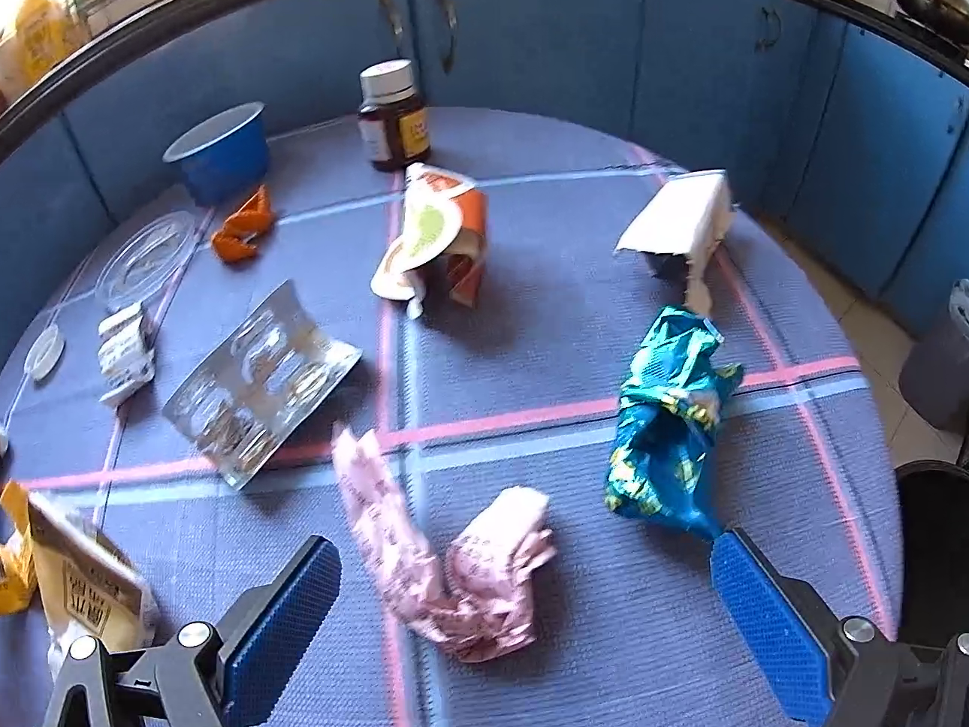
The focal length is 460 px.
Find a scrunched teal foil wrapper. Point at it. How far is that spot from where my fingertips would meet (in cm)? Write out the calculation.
Where the fingertips would meet: pixel (528, 531), depth ≈ 12.9 cm
Scrunched teal foil wrapper: pixel (673, 397), depth ≈ 13.1 cm
Forward = object depth − fingertip depth = 13.1 − 12.9 = 0.2 cm
Right of the fingertips ≈ 4.3 cm
Down from the fingertips ≈ -3.8 cm
Total distance = √(forward² + right² + down²) = √(0.2² + 4.3² + (-3.8)²) = 5.7 cm
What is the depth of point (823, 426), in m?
0.157
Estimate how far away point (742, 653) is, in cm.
11.5
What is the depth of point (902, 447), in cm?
81.5
